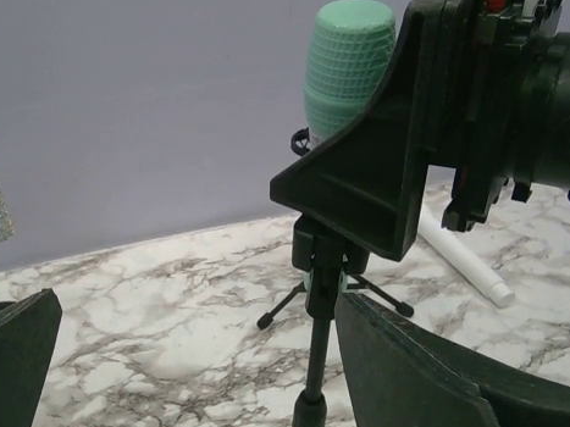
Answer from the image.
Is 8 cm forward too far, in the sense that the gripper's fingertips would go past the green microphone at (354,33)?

Nope.

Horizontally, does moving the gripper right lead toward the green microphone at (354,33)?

Yep.

